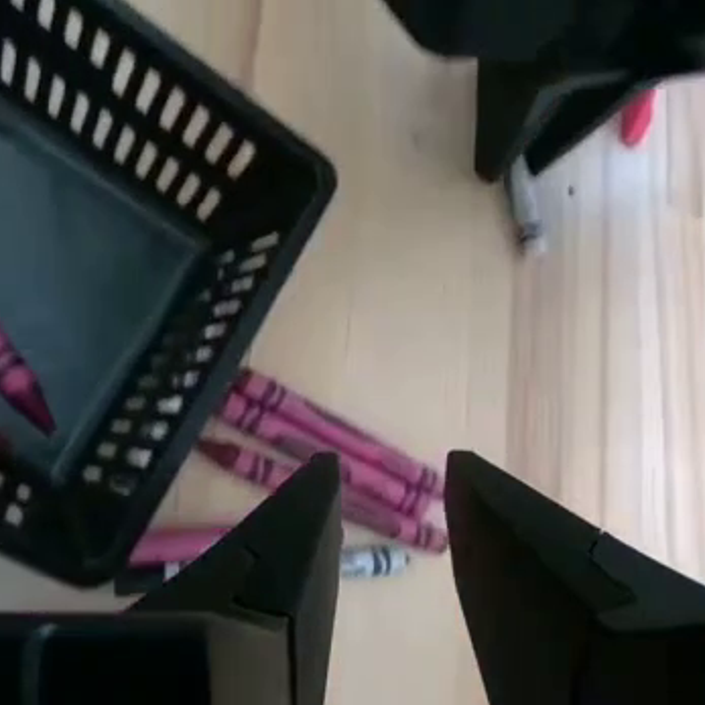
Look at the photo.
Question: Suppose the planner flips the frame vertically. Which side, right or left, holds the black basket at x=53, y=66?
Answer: Left

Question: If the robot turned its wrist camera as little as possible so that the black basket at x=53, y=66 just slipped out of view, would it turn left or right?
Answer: Right

